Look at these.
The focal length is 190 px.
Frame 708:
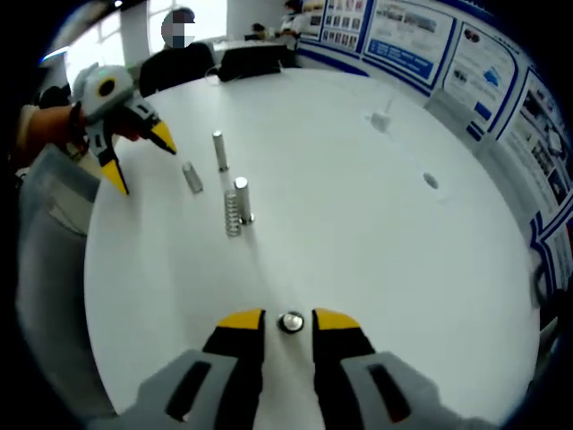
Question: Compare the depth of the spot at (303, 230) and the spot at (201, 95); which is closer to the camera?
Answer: Pretty sure it's the spot at (303, 230).

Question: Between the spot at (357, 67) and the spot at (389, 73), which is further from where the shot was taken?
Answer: the spot at (357, 67)

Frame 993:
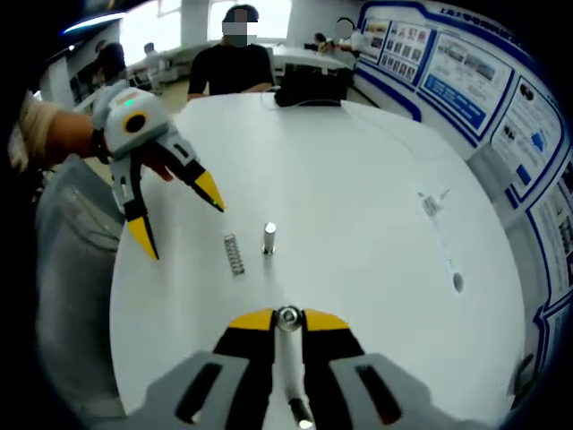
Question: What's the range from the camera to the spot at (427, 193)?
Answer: 35.9 centimeters or so.

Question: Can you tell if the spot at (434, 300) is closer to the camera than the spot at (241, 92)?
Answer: Yes.

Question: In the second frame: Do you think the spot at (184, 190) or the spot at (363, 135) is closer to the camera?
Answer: It looks like the spot at (184, 190) is nearer.

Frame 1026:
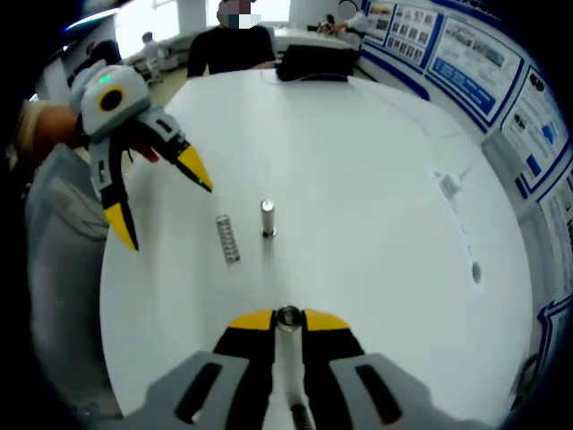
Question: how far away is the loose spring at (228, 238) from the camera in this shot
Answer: Around 18.9 centimeters.

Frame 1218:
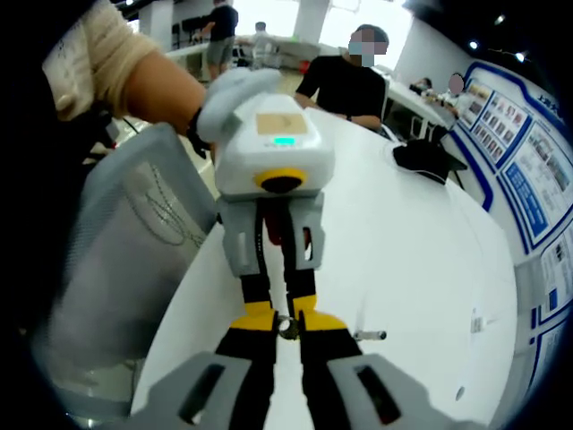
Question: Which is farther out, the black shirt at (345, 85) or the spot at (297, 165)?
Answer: The black shirt at (345, 85) lies farther out.

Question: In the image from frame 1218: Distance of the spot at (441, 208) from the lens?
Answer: Estimated at 39.4 centimeters.

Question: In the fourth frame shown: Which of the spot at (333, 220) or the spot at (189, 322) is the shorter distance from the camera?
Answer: The spot at (189, 322) is the nearer one.

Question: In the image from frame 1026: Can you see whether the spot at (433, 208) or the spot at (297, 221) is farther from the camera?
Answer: The spot at (433, 208), I'd say.

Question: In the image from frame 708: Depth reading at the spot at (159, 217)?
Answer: 19.0 centimeters.

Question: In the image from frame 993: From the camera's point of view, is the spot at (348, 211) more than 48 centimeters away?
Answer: No.

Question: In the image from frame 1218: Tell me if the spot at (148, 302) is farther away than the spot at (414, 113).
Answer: No.

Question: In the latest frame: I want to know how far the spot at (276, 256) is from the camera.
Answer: 25.4 centimeters.

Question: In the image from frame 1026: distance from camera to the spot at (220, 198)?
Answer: About 22.2 centimeters from the camera.

